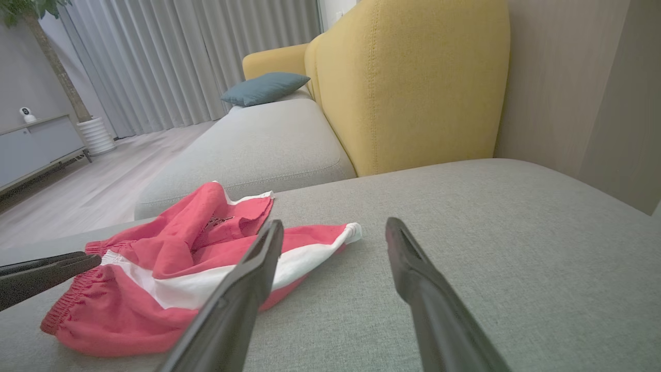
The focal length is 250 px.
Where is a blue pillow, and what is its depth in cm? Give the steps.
Position in the image: (274, 86)
Edges: (228, 102), (303, 75)
Apparent size = √((303 - 228)² + (102 - 75)²) = 80 px
Real size ≈ 52.0 cm
Distance = focal length × real size / apparent size = 250 × 52.0 / 80 = 162.5 cm
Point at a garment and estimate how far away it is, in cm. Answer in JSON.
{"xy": [122, 314], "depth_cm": 21.0}
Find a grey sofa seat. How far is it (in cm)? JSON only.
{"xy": [543, 249], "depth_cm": 23.6}
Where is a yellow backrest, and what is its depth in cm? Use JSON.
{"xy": [407, 61], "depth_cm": 45.3}
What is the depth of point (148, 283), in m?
0.217
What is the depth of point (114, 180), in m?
1.867
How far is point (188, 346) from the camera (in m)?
0.062
